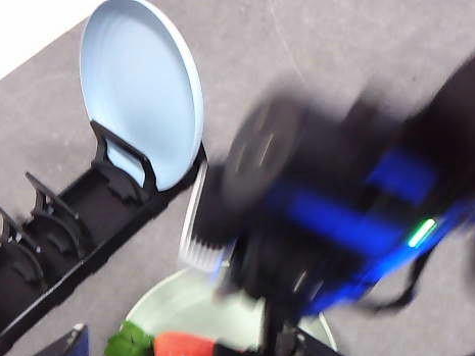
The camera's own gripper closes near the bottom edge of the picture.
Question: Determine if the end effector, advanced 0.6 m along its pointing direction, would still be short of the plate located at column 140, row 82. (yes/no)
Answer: no

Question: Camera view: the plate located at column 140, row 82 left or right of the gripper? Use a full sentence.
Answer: For alignment with the plate located at column 140, row 82, the direction of travel is left.

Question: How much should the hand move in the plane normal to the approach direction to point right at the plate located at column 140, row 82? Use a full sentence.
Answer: In the end effector's frame, pointing the fingers straight at the plate located at column 140, row 82 calls for a shift of 0.049 m left and 0.062 m up.

